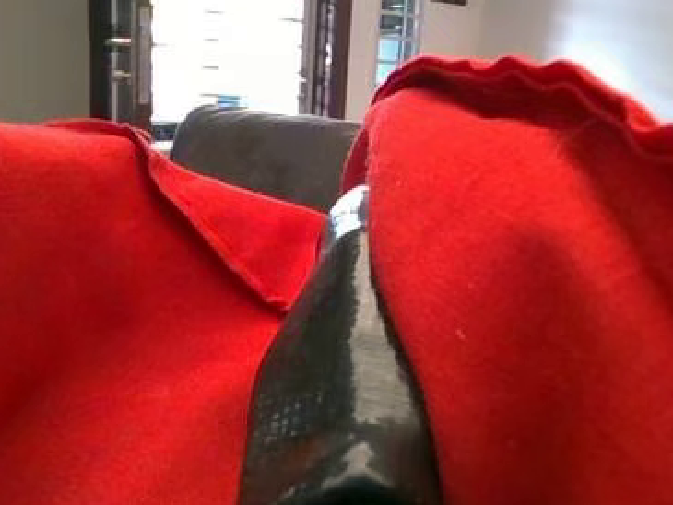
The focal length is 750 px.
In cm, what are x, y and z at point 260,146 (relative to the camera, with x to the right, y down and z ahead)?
(-9.9, -13.9, 96.6)

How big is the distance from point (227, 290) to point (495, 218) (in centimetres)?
4.9

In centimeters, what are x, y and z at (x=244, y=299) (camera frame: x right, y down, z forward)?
(-1.3, 0.6, 10.5)

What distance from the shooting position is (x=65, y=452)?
3.41 inches

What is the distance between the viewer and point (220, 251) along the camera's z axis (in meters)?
0.106

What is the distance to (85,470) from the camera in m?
0.085

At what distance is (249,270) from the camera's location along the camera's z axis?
106 millimetres

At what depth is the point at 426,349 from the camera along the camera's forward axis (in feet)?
0.204

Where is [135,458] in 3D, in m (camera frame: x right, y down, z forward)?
(-0.023, 0.023, 0.085)

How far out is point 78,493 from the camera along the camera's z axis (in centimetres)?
8.3

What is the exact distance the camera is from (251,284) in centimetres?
10.6

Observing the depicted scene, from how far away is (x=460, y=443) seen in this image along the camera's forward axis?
64 mm

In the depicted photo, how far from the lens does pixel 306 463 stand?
0.074 metres
